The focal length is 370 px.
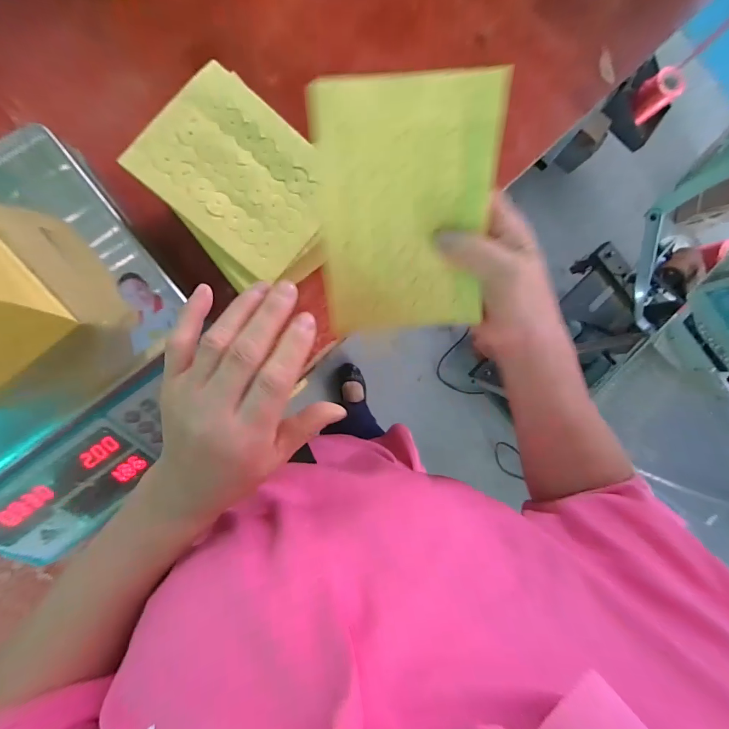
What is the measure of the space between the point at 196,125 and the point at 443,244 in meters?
0.241

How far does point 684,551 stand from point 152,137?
520mm

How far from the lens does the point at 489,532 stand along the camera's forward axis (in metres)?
0.261

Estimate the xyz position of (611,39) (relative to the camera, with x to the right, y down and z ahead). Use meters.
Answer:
(0.335, -0.440, 0.503)

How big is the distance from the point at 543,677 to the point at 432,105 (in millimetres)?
309

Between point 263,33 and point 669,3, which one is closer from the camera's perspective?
point 263,33

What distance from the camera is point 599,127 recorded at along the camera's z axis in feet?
4.161

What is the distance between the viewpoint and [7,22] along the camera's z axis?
1.355 feet

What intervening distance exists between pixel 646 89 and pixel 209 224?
5.062 feet

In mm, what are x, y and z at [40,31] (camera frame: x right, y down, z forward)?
(-367, -377, 420)

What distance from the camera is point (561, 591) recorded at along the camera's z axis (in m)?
0.208

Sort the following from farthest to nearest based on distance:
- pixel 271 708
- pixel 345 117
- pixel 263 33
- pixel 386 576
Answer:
pixel 263 33 > pixel 345 117 > pixel 386 576 > pixel 271 708

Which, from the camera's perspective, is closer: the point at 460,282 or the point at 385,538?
the point at 385,538

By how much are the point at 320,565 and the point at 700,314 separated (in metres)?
1.139

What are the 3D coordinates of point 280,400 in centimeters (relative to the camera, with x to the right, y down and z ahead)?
(-5.0, 2.2, 21.9)

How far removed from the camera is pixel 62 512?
0.371 m

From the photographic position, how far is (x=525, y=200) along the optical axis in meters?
1.420

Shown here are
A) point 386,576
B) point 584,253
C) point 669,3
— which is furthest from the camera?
point 584,253

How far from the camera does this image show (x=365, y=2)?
18.39 inches

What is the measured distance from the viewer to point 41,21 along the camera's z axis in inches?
16.48

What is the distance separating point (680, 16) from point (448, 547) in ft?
2.471

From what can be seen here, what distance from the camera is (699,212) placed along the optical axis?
4.460ft
